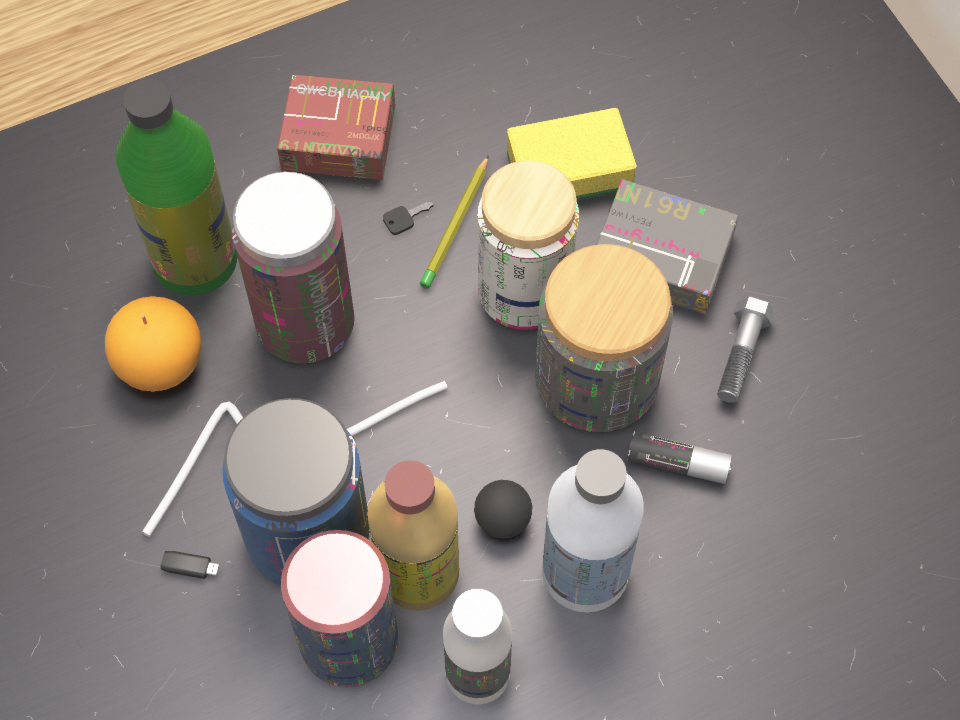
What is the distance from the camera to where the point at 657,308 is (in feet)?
3.611

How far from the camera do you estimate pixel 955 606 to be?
44.71 inches

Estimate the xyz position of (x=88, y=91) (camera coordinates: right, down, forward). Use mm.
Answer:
(-543, -372, 2330)

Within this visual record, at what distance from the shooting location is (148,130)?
3.572 feet

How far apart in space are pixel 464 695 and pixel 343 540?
14.6 centimetres

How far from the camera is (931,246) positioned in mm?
1264

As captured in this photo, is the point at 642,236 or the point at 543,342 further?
the point at 642,236

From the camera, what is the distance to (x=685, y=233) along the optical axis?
1.236 meters

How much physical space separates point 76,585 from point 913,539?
57.4cm

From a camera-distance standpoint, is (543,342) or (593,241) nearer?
(543,342)

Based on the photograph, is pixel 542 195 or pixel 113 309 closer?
pixel 542 195

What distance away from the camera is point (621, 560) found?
1.060m

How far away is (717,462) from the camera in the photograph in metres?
1.161

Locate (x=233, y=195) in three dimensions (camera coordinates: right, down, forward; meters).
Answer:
(-0.188, -0.126, 1.285)

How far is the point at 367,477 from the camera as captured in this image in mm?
1179

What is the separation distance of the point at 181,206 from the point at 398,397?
206 millimetres

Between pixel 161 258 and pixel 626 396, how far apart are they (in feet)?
1.139
